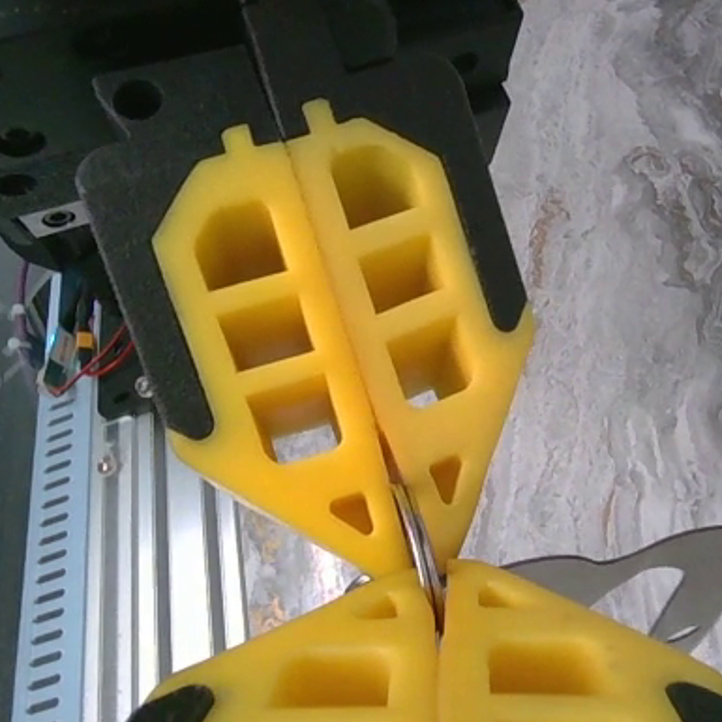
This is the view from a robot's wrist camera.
Question: For the tool to point directly at the cut-out near (237, 250), does it move up or down in the camera picture?
Answer: up

Question: Work out how far left or right the cut-out near (237, 250) is from the claw.
Answer: 28 mm to the left

Question: What's the distance to the cut-out near (237, 250) from the camera position?
Answer: about 102 mm

